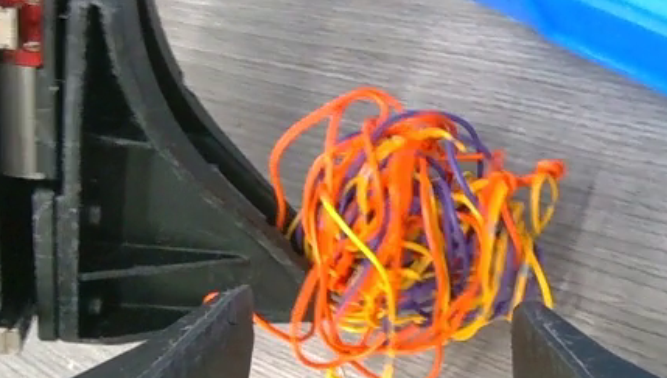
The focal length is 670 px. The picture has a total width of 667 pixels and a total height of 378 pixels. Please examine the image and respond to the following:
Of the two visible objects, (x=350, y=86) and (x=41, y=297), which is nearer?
(x=41, y=297)

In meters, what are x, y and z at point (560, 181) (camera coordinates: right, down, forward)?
(0.074, -0.002, 0.214)

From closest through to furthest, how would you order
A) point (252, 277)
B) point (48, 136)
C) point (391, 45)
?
point (48, 136)
point (252, 277)
point (391, 45)

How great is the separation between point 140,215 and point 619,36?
138 mm

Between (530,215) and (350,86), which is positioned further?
(350,86)

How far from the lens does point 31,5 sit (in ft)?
0.501

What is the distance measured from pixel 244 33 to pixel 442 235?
0.532 feet

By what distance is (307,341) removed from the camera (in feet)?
0.812

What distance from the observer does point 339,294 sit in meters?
0.201

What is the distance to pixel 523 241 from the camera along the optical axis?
0.658ft

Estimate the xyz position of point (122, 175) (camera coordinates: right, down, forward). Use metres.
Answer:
(-0.056, -0.003, 0.185)

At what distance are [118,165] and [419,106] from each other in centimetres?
11.3

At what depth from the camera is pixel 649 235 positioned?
0.195 m

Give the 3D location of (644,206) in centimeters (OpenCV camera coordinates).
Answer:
(9.5, 0.5, 19.8)

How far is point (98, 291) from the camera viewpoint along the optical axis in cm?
19.8

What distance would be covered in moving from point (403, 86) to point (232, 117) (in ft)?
0.270

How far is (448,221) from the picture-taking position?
0.184 m

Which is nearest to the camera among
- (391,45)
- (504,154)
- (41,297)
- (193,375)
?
(193,375)

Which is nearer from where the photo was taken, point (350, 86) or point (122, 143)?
point (122, 143)

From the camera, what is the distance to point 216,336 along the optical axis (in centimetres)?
12.3

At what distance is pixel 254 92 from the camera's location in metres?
0.295

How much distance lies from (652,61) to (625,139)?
4.0 centimetres

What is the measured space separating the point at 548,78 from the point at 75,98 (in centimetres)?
14.7
